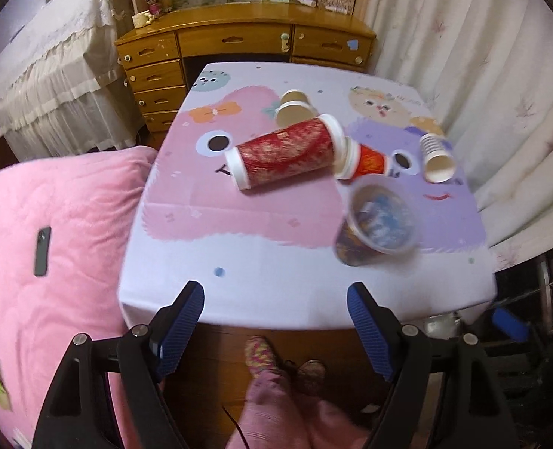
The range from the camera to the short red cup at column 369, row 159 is 335 mm.
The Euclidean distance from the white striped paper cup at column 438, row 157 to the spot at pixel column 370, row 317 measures 436 mm.
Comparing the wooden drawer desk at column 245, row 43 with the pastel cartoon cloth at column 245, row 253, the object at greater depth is the wooden drawer desk.
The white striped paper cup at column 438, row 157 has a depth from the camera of 365 mm.
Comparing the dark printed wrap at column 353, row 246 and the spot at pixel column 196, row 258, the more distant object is the spot at pixel column 196, row 258.
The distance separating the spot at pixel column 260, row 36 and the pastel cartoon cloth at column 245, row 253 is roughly 992 mm.
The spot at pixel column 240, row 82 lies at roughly 507 mm from the camera.
